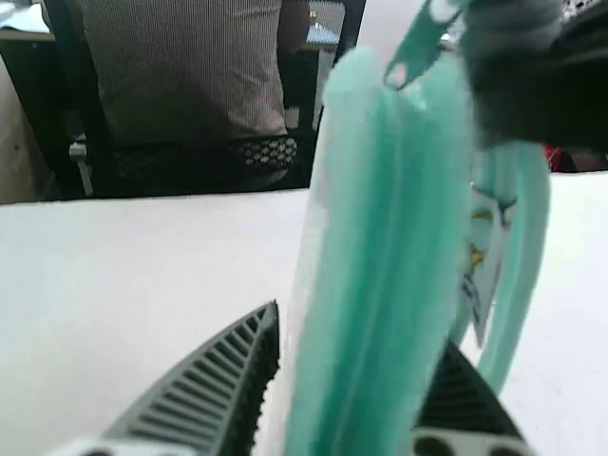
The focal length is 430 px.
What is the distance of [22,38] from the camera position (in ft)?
3.382

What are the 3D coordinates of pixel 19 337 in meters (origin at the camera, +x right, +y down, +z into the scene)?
(-0.195, 0.075, 0.293)

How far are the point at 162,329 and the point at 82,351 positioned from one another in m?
0.052

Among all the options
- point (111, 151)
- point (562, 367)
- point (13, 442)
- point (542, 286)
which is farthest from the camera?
point (111, 151)

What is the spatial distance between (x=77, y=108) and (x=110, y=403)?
0.541 metres

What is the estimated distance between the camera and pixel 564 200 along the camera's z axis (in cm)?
54.3

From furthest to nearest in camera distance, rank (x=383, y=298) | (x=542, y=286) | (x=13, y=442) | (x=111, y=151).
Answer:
(x=111, y=151) > (x=542, y=286) > (x=13, y=442) > (x=383, y=298)

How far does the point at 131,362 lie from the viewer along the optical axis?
0.284 metres

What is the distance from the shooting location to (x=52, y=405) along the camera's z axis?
25.4cm

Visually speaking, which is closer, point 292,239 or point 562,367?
point 562,367

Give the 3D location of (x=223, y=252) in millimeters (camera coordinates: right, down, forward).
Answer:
(-74, 22, 388)

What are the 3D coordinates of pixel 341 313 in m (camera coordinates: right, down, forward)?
(0.006, 0.015, 0.076)

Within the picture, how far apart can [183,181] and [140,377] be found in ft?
1.577

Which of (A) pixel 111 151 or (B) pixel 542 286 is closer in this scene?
(B) pixel 542 286

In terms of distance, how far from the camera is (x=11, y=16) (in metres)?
1.127

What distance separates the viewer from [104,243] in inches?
15.05

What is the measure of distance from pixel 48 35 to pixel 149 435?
1.261 meters

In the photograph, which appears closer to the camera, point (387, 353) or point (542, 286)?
point (387, 353)

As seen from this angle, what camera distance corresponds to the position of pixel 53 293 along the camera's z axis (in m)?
0.330

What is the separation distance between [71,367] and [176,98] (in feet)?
1.681

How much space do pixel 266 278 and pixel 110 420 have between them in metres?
0.155

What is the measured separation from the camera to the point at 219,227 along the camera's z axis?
418 mm

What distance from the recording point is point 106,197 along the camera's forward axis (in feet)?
2.354
